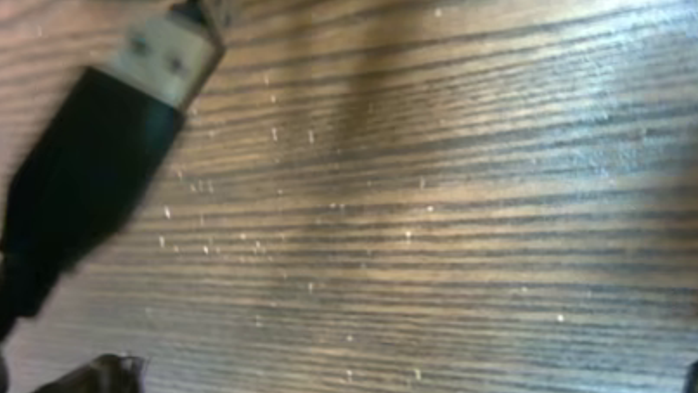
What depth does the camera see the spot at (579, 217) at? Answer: about 120 millimetres
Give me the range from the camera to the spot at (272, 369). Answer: about 179 millimetres
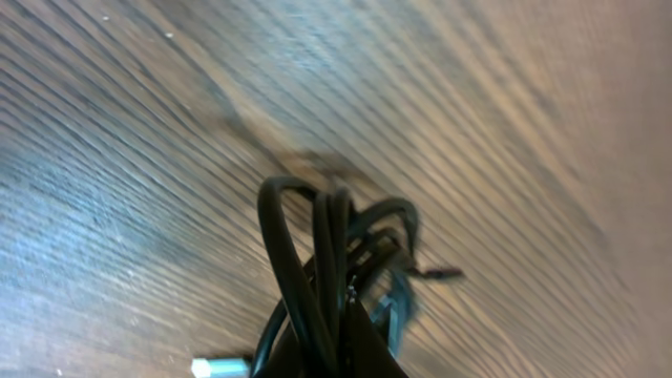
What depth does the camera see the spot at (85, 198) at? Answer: about 136 millimetres
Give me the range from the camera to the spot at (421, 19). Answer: about 153 millimetres
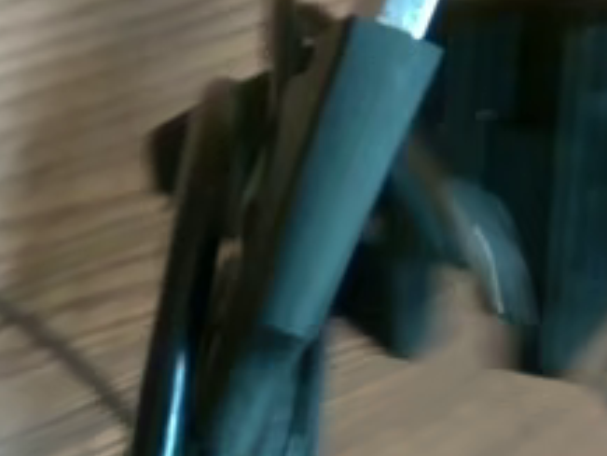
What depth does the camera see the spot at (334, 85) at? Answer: about 95 millimetres
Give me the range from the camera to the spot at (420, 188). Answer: about 175 millimetres
